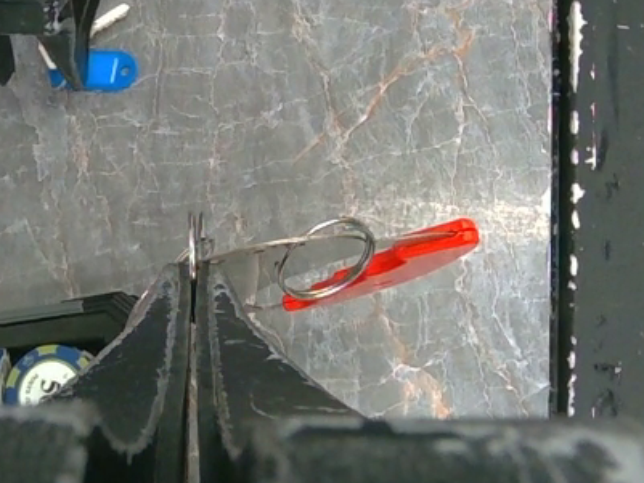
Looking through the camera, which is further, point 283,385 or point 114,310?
point 114,310

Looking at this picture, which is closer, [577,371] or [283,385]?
[283,385]

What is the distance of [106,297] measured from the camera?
0.28 m

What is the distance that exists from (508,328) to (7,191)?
24.9 centimetres

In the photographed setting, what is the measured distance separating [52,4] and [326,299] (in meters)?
0.18

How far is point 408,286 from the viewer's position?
0.33m

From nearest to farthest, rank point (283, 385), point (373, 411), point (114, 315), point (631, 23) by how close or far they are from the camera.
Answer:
point (283, 385) → point (114, 315) → point (373, 411) → point (631, 23)

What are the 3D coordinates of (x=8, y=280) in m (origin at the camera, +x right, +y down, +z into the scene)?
(-0.156, 0.020, 0.329)

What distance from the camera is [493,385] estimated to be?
32.3 centimetres

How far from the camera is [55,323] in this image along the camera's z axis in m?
0.27

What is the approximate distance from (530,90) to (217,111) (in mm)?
150

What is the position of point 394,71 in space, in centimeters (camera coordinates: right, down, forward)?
(3.4, -8.4, 34.6)

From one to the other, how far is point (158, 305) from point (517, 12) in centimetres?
29.4

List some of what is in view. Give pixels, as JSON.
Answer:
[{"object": "red flat strip", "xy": [399, 259]}, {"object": "keyring", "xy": [325, 255]}]

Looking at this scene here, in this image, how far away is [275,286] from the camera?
328 mm

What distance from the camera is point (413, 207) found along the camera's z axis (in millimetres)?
335

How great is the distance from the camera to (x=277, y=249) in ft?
1.09

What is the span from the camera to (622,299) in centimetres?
32.9
